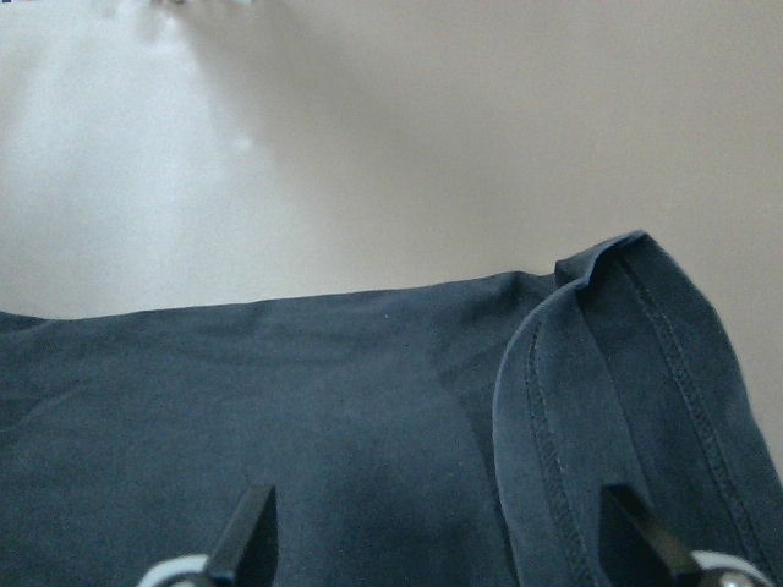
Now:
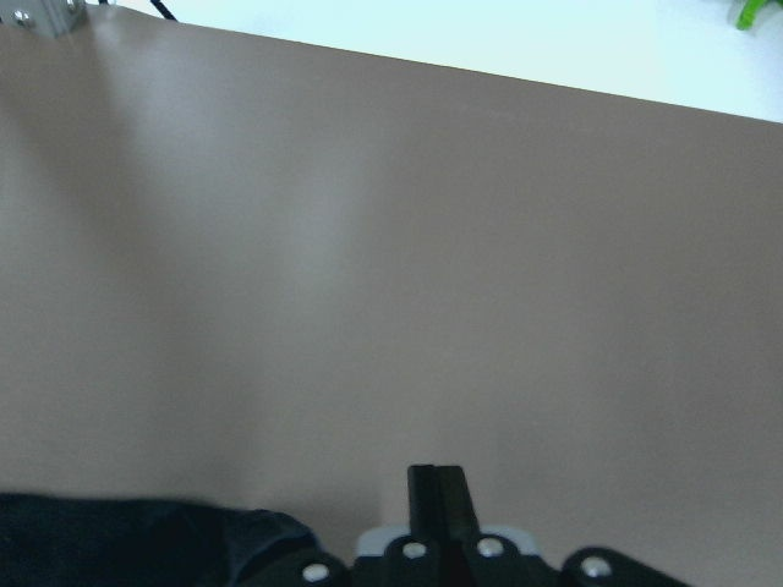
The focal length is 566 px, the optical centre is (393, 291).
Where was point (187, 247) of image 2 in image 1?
[409, 127]
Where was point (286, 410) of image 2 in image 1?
[547, 206]
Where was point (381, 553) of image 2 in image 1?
on the gripper
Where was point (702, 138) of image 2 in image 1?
out of view
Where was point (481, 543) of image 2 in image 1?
on the gripper
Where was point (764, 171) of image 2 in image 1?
out of view
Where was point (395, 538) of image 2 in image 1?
on the gripper
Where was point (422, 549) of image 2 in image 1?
on the gripper
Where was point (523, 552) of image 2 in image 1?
on the gripper
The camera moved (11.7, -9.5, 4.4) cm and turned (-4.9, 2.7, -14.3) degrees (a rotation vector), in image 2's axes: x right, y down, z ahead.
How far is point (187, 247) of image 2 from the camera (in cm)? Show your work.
In image 1: (409, 127)
Lens distortion: small
Without the rotation = (409, 127) rotated by (4.9, -2.7, 14.3) degrees = (430, 80)
Shift in x = 430 - 187 = 243 px
Pixels from centre = 430 - 393 = 37 px
Depth = (focal length * move right - pixels from centre * move ahead) / shift = (566 * 11.7 - 37 * 4.4) / 243 = (6622.2 - 162.8) / 243 = 6459.4 / 243 = 26.6 cm
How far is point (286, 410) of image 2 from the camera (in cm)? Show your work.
In image 1: (547, 206)
Lens distortion: small
Without the rotation = (547, 206) rotated by (4.9, -2.7, 14.3) degrees = (543, 195)
Shift in x = 543 - 286 = 257 px
Pixels from centre = 543 - 393 = 150 px
Depth = (focal length * move right - pixels from centre * move ahead) / shift = (566 * 11.7 - 150 * 4.4) / 257 = (6622.2 - 660) / 257 = 5962.2 / 257 = 23.2 cm
